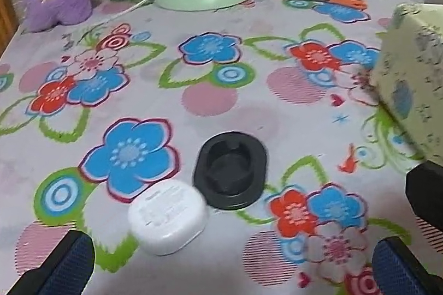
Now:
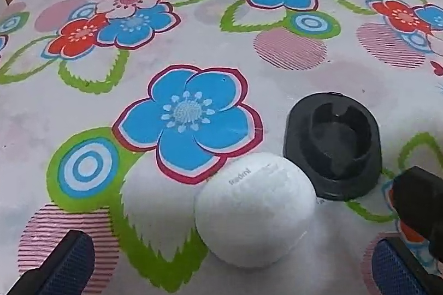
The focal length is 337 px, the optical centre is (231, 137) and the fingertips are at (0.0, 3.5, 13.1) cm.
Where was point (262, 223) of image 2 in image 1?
[165, 226]
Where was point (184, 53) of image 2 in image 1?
[130, 108]
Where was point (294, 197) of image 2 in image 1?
[186, 208]
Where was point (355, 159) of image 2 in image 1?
[237, 180]
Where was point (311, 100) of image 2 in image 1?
[215, 139]
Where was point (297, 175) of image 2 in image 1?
[192, 193]
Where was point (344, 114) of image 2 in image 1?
[238, 148]
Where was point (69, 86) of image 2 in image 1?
[47, 137]
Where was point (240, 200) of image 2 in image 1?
[152, 211]
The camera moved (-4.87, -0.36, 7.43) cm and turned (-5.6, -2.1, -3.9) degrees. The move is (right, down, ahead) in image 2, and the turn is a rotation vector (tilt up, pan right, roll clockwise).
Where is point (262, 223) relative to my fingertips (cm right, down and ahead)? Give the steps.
Match in image 1: (165, 226)
Lens distortion: small
With the camera's turn undone = (165, 226) rotated by (5.6, 2.1, 3.9) degrees = (174, 187)
Disparity in x = 174 - 262 = -88 px
Pixels from centre = 174 - 231 = -57 px
Depth = (focal length × move right - pixels from centre × move ahead) / disparity = (337 × (-4.87) - (-57) × 7.43) / (-88) = (-1641.19 - (-423.51)) / (-88) = -1217.68 / (-88) = 13.8 cm
Right of the camera ≈ 1.3 cm
Down from the camera ≈ 3.7 cm
Offset = (right, down, depth) - fingertips = (1.3, 3.7, 13.8) - (0.0, 3.5, 13.1) = (1.3, 0.2, 0.7) cm
Would the fingertips close on that exact spot? maybe
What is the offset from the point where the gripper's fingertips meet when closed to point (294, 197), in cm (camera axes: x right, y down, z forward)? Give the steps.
Match in image 1: (186, 208)
Lens distortion: small
With the camera's turn undone = (186, 208) rotated by (5.6, 2.1, 3.9) degrees = (196, 171)
Disparity in x = 196 - 294 = -98 px
Pixels from centre = 196 - 231 = -35 px
Depth = (focal length × move right - pixels from centre × move ahead) / disparity = (337 × (-4.87) - (-35) × 7.43) / (-98) = (-1641.19 - (-260.05)) / (-98) = -1381.14 / (-98) = 14.1 cm
Right of the camera = (x - centre x) × depth / focal length = (294 - 231) × 14.1 / 337 = 2.6 cm
Down from the camera = (y - centre y) × depth / focal length = (197 - 137) × 14.1 / 337 = 2.5 cm
Offset = (right, down, depth) - fingertips = (2.6, 2.5, 14.1) - (0.0, 3.5, 13.1) = (2.6, -1.0, 1.0) cm
Would the fingertips close on that exact spot? maybe
